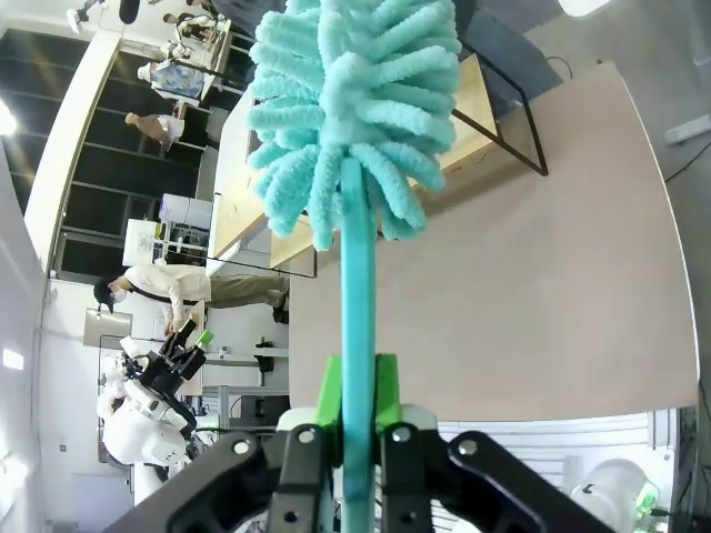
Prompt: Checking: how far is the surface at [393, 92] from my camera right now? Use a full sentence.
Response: The surface at [393, 92] sits 11.5 centimetres from the camera.

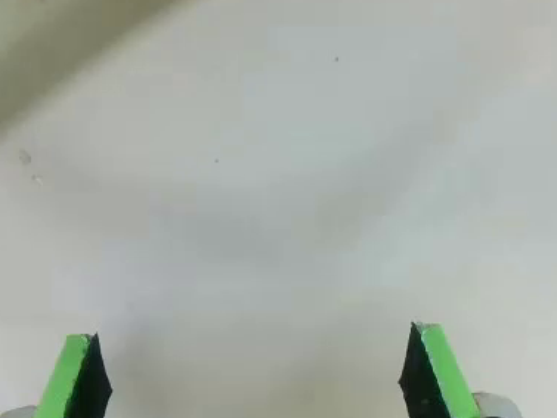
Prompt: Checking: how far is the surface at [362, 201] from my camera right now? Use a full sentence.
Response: The surface at [362, 201] sits 23.7 centimetres from the camera.

